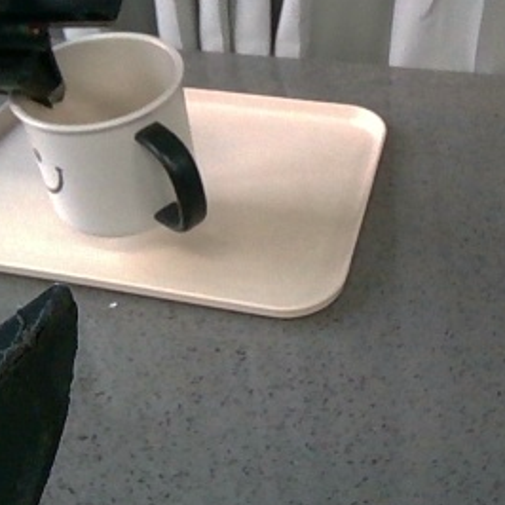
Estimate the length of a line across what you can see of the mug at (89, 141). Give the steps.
Actual span ≈ 8.7 cm
Edges: (33, 151), (188, 125)
Apparent span = √((188 − 33)² + (151 − 125)²) = 157 px
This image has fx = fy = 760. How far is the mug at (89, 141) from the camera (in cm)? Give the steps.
Distance from the camera = focal length × actual span / apparent span = 760 × 8.7 / 157 = 42.1 cm
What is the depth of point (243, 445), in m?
0.356
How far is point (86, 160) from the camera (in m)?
0.414
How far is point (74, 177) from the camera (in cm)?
42.6
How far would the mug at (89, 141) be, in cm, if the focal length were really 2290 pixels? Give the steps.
Distance from the camera = focal length × actual span / apparent span = 2290 × 8.7 / 157 = 126.9 cm
